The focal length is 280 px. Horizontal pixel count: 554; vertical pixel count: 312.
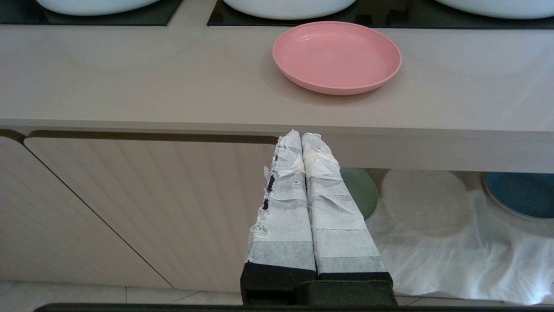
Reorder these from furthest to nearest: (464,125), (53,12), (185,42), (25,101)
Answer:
(53,12), (185,42), (25,101), (464,125)

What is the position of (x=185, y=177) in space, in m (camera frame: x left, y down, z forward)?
(0.151, 0.029, 0.460)

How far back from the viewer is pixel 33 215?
1.981 feet

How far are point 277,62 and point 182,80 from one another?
14.7 cm

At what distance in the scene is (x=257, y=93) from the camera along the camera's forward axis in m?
0.407

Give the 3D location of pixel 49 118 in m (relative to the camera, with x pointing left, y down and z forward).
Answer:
(0.314, -0.058, 0.383)

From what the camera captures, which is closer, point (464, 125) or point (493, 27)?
point (464, 125)

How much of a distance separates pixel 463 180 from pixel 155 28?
0.859 meters

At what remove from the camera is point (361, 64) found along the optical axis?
0.446 m

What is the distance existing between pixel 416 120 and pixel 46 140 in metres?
0.522

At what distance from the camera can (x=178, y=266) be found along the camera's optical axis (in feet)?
2.648

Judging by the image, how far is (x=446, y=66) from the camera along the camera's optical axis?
44.6 centimetres

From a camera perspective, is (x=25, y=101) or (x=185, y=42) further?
(x=185, y=42)

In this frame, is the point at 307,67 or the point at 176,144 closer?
the point at 176,144

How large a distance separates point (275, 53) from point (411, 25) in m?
0.284

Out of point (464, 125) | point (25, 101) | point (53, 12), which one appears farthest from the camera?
point (53, 12)

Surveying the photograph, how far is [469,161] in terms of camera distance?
15.93 inches

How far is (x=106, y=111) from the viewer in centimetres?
38.9

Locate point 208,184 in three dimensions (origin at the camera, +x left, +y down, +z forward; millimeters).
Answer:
(117, 41, 472)

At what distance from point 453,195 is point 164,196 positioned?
0.734 m

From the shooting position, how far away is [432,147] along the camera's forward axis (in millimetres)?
384

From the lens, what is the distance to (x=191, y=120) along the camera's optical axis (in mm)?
375

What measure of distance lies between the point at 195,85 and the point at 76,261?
761 mm
